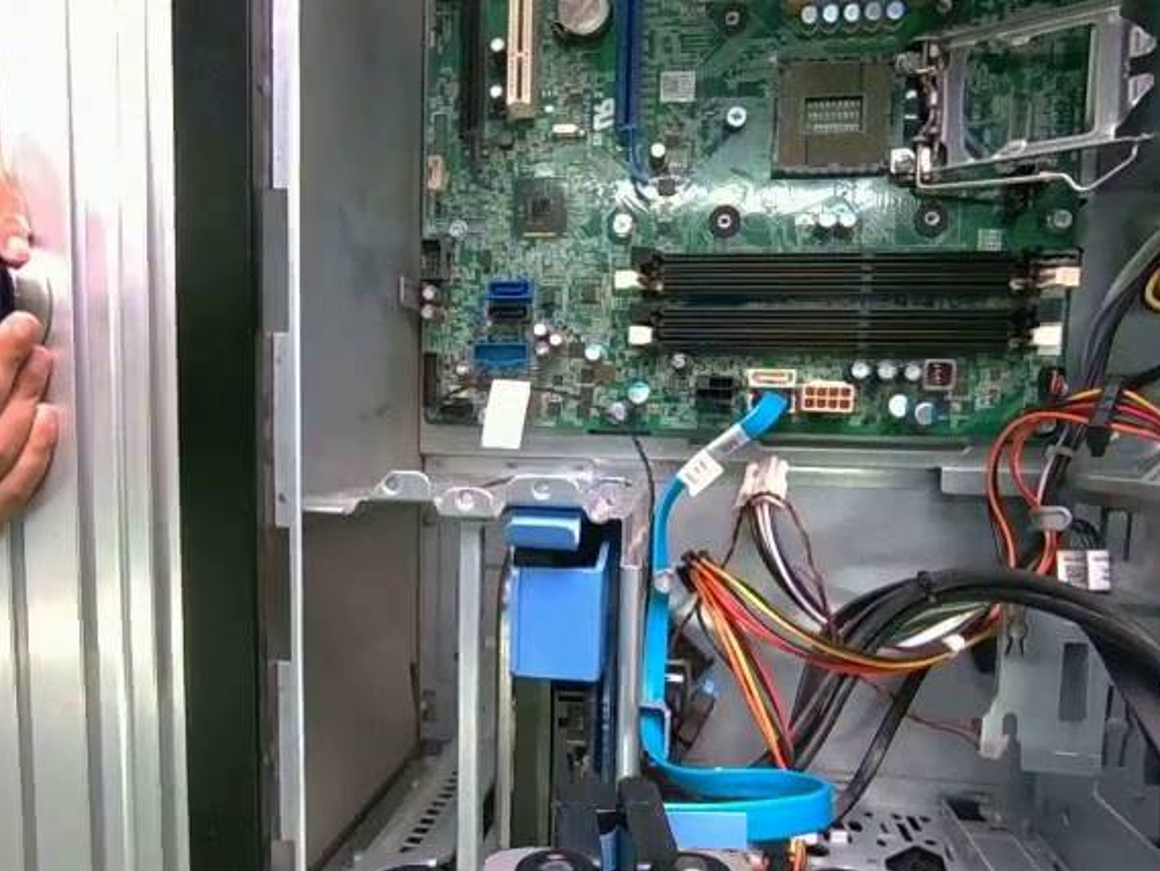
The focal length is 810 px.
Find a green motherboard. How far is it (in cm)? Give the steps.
Location: (675, 225)
Edges: (425, 219), (1077, 219)
Apparent span = 1077 − 425 = 652 px
True span ≈ 24.2 cm
Depth = focal length × true span ÷ apparent span = 810 × 24.2 ÷ 652 = 30.1 cm
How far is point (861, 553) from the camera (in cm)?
32.0
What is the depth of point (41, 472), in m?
0.38
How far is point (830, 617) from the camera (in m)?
0.28
